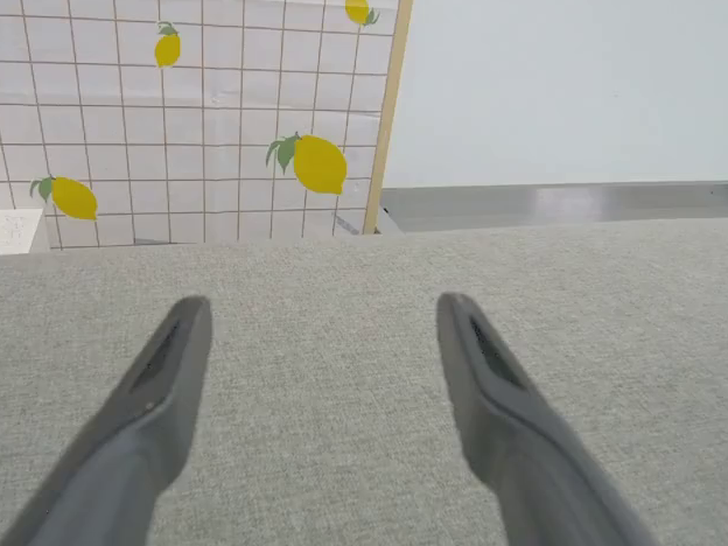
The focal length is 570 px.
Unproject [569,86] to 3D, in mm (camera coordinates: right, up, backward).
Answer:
(351, 321, -1032)

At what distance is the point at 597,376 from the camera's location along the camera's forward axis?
241 mm

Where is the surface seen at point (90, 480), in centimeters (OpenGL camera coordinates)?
(-3.4, -2.6, -6.9)

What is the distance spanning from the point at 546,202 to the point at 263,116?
0.658 metres

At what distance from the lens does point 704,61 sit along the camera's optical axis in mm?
1094

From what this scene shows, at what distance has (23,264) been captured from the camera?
0.249 meters

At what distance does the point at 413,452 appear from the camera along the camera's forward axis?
189 mm

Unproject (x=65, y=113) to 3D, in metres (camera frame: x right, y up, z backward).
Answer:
(-0.347, 0.187, -0.638)

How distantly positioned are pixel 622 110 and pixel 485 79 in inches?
11.68

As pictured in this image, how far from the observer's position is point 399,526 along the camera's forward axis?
0.544ft

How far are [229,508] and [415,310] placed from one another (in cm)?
12.7

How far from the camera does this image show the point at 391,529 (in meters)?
0.165

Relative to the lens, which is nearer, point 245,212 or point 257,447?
point 257,447

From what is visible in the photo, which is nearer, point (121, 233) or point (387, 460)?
point (387, 460)

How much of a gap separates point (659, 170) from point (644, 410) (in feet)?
3.685

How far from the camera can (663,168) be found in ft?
3.967

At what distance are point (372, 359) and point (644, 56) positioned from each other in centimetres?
103.7

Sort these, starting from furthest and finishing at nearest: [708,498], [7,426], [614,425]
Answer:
[614,425] → [708,498] → [7,426]

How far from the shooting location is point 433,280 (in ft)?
0.941

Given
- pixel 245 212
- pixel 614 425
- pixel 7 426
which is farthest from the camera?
pixel 245 212

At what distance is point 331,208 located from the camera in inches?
32.10

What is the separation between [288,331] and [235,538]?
9.4 cm

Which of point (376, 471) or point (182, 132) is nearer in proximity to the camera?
point (376, 471)
